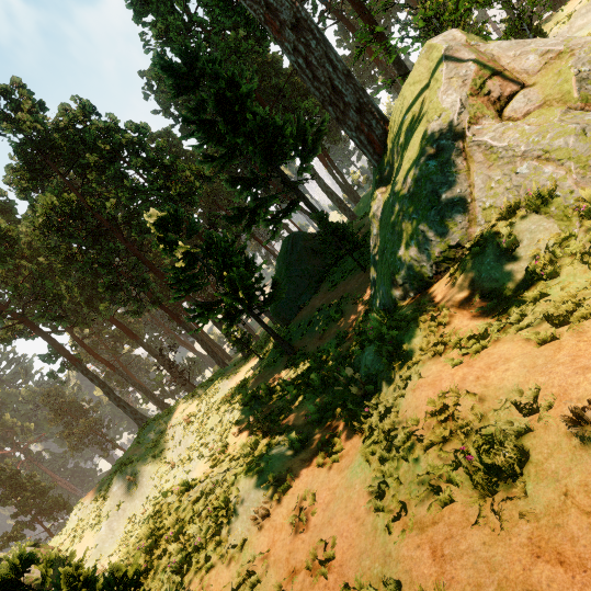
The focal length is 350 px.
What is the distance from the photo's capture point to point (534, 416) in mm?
3908

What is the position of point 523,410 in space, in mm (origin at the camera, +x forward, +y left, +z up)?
(4039, -2734, -1384)

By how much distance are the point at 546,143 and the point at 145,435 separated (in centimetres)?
3233

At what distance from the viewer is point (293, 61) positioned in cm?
1371

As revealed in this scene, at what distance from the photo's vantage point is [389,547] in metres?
4.39

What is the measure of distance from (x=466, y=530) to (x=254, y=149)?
17432mm

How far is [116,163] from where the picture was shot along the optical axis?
27.3 m

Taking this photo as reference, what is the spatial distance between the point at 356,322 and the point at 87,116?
90.5 feet

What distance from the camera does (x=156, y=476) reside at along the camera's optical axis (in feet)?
81.3

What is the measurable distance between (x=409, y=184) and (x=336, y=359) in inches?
238

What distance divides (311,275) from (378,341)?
12.4 metres

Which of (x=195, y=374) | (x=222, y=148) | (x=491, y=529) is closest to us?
(x=491, y=529)

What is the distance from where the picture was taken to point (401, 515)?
4.59 m

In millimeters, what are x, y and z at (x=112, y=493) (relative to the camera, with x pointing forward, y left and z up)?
(25836, 13449, -14709)

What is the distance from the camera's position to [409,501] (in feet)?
15.2

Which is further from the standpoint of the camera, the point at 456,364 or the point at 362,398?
the point at 362,398

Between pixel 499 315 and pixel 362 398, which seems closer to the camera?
pixel 499 315

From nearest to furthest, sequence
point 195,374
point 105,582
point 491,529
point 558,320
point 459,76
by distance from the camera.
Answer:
point 491,529 → point 558,320 → point 105,582 → point 459,76 → point 195,374

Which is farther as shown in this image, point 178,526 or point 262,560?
point 178,526

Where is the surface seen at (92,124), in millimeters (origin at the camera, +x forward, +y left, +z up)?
(27254, 15009, 12638)

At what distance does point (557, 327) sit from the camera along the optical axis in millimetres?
4675

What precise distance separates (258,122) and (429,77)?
28.0 ft

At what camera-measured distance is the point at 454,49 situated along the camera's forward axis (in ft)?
30.8
